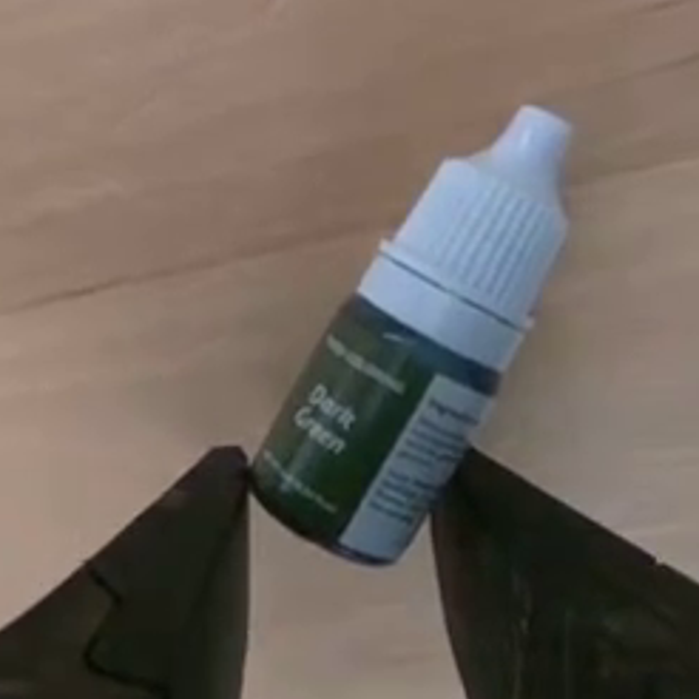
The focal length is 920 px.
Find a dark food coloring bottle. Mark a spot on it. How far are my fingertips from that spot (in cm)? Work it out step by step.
Where the fingertips would meet: at (355, 481), depth ≈ 10.9 cm
Dark food coloring bottle: at (367, 441), depth ≈ 9.2 cm
Ahead = object depth - fingertip depth = 9.2 - 10.9 = -1.7 cm
Right of the fingertips ≈ 0.0 cm
Down from the fingertips ≈ -0.7 cm
Straight-line distance = sqrt(ahead^2 + right^2 + down^2) = sqrt((-1.7)^2 + 0.0^2 + (-0.7)^2) = 1.8 cm
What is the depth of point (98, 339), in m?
0.114
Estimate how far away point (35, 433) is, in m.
0.118
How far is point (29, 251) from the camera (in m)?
0.112
